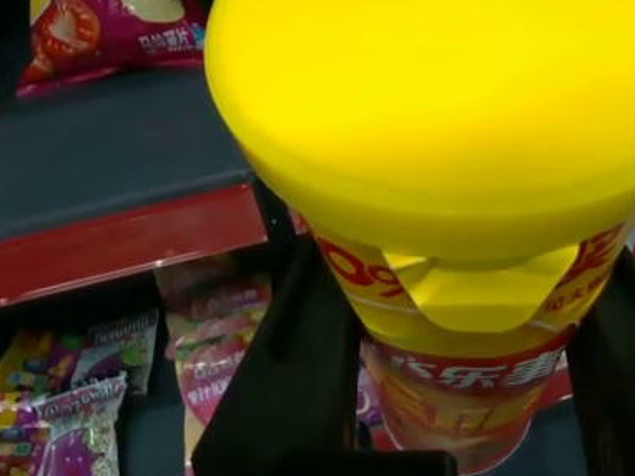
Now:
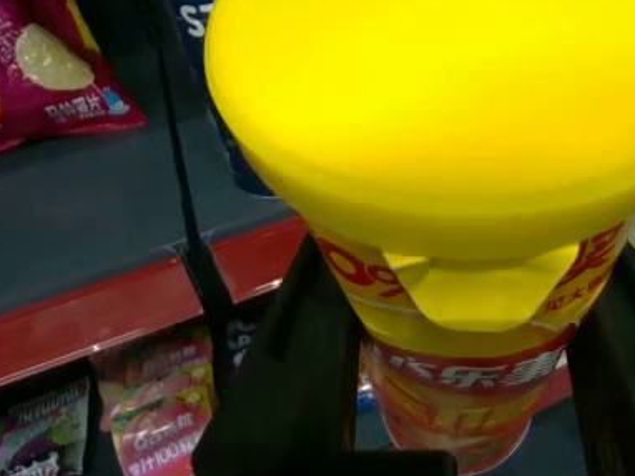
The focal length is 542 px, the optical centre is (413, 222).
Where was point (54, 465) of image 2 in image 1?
[122, 382]
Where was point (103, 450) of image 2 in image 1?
[167, 374]
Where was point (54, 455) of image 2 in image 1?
[123, 373]
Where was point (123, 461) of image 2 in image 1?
[183, 388]
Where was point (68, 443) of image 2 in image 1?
[136, 365]
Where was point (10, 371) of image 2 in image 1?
[92, 274]
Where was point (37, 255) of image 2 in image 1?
[122, 170]
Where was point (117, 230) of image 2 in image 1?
[194, 154]
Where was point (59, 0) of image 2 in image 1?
out of view
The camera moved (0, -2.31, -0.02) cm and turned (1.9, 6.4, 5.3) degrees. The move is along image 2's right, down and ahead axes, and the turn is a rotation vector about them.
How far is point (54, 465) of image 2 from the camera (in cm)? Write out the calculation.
Match in image 1: (122, 382)
Lens distortion: small
Corrected for the turn = (122, 382) rotated by (-1.9, -6.4, -5.3) degrees = (53, 445)
Parallax in y = 445 - 465 = -20 px
Pixels from centre = 445 - 222 = 223 px
Depth = (focal length · move down - pixels from centre · move ahead) / parallax = (542 · (-2.31) - 223 · (-0.02)) / (-20) = (-1252.02 - (-4.46)) / (-20) = -1247.56 / (-20) = 62.4 cm
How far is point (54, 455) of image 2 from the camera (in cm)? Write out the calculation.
Match in image 1: (123, 373)
Lens distortion: small
Corrected for the turn = (123, 373) rotated by (-1.9, -6.4, -5.3) degrees = (54, 435)
Parallax in y = 435 - 455 = -20 px
Pixels from centre = 435 - 222 = 213 px
Depth = (focal length · move down - pixels from centre · move ahead) / parallax = (542 · (-2.31) - 213 · (-0.02)) / (-20) = (-1252.02 - (-4.26)) / (-20) = -1247.76 / (-20) = 62.4 cm
